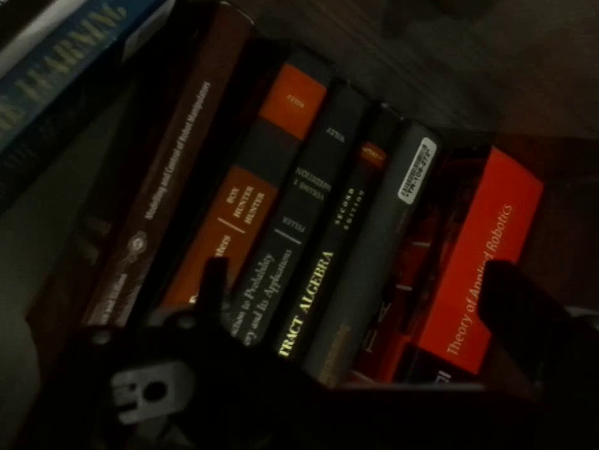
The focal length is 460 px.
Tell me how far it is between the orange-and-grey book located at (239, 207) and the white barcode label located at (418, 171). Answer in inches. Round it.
Roughly 5 in.
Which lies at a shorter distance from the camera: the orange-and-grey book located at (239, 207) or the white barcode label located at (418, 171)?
The orange-and-grey book.
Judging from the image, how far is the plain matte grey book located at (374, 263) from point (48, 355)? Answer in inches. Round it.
Roughly 8 in.
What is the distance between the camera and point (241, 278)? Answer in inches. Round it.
Roughly 10 in.
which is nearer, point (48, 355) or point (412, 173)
Point (48, 355).
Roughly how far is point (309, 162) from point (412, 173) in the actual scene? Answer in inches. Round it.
Roughly 3 in.
